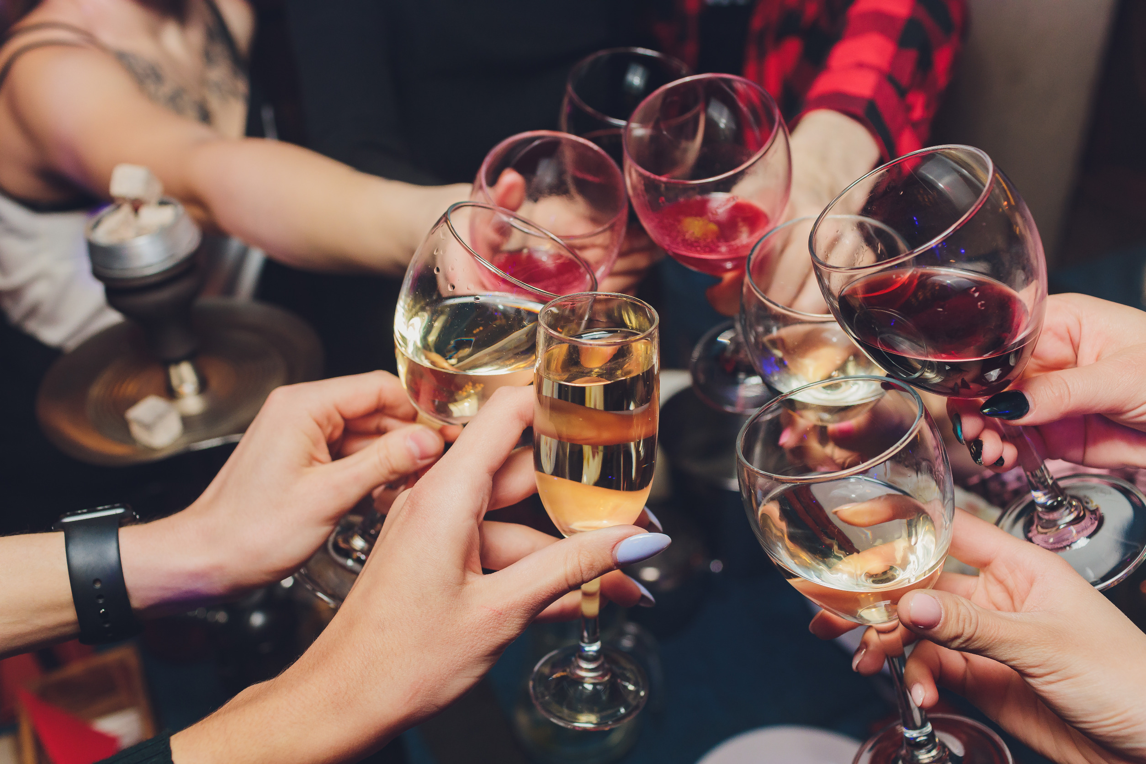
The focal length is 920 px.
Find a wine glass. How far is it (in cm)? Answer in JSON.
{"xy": [595, 478], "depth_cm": 34.7}
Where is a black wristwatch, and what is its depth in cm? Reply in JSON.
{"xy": [98, 573], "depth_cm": 42.9}
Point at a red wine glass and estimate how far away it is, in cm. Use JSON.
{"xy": [711, 200], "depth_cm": 47.1}
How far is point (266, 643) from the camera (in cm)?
51.0
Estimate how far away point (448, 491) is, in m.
0.338
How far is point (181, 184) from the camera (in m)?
0.692
